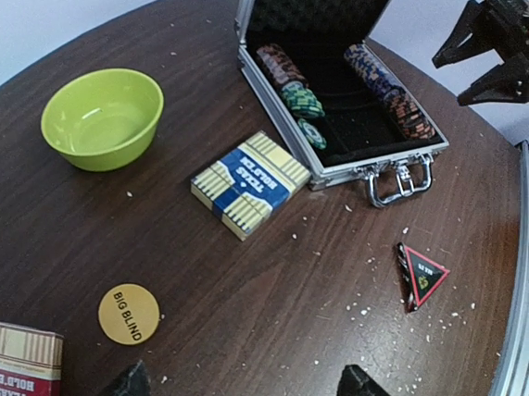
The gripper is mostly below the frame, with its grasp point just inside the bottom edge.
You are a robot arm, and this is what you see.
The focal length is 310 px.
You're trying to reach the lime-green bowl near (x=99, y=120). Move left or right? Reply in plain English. To grasp the lime-green bowl near (x=99, y=120), the jaws have to slide left.
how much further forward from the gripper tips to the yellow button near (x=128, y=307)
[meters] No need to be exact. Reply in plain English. Projected onto the approach axis, the distance from the fingertips to the yellow button near (x=128, y=307) comes to 0.11 meters.
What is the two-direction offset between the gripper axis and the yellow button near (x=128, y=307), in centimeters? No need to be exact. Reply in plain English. To center the yellow button near (x=128, y=307) on the tool axis, the gripper moves 9 centimeters to the left and 6 centimeters down.
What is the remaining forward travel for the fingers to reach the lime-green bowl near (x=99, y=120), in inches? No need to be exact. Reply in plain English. Measured along the approach axis, the fingertips are short of the lime-green bowl near (x=99, y=120) by 9 inches.
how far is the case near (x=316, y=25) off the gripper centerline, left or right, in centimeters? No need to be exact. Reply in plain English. The lateral shift required before the jaws line up with the case near (x=316, y=25) is 10 centimeters to the right.
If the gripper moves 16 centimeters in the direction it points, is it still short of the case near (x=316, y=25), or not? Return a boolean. true
